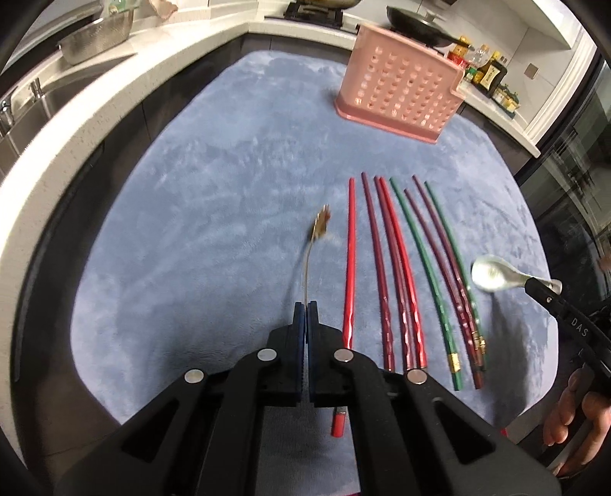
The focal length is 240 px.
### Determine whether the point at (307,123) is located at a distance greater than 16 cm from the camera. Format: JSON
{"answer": true}

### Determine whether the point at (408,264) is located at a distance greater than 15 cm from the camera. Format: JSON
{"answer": true}

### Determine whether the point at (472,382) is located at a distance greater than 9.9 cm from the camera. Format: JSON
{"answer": true}

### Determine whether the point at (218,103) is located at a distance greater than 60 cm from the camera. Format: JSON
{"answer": false}

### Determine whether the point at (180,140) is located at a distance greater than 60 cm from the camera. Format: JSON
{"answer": false}

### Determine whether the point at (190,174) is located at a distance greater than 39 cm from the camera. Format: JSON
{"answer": false}

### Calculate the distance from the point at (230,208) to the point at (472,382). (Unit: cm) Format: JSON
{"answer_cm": 29.0}

